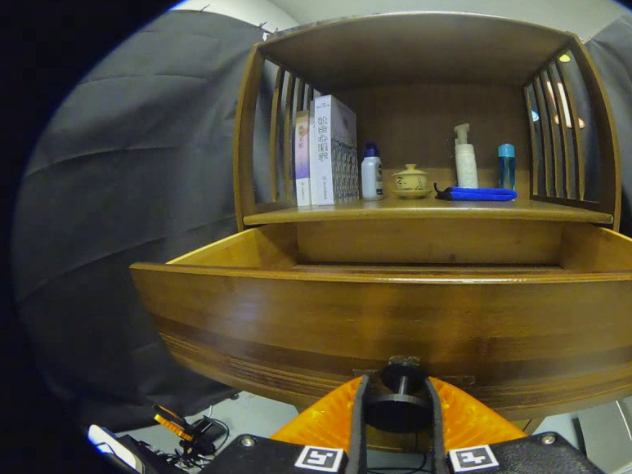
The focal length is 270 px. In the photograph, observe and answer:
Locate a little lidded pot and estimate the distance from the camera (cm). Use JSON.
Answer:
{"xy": [410, 181], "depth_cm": 49.7}

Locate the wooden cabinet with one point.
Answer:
[426, 53]

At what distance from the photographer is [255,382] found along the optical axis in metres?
0.177

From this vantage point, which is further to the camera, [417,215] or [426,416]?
[417,215]

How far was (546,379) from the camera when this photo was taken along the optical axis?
9.5cm

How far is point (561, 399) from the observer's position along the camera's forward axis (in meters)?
0.089

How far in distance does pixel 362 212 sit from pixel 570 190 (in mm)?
372

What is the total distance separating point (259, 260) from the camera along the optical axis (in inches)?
15.96

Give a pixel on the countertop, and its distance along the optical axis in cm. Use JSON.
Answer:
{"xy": [431, 208], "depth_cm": 29.0}

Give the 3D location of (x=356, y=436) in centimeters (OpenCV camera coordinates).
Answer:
(0.8, 8.2, 7.0)

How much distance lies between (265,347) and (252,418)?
0.986m

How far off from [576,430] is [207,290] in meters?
1.059

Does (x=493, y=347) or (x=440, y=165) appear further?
(x=440, y=165)

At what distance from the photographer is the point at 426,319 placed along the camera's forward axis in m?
0.121

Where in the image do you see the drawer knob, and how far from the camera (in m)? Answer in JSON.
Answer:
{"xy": [399, 404], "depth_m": 0.095}

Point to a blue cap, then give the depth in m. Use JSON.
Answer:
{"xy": [371, 151], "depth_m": 0.513}

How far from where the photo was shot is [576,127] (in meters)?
0.239

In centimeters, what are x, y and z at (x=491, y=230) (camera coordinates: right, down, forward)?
(27.4, -1.8, 35.9)

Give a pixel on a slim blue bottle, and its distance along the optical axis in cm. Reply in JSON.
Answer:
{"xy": [505, 166], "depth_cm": 43.3}

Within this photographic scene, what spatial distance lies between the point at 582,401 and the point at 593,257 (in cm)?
24.4

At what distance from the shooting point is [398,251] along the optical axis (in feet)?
1.412

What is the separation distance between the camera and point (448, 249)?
1.296ft

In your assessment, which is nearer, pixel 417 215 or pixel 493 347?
pixel 493 347
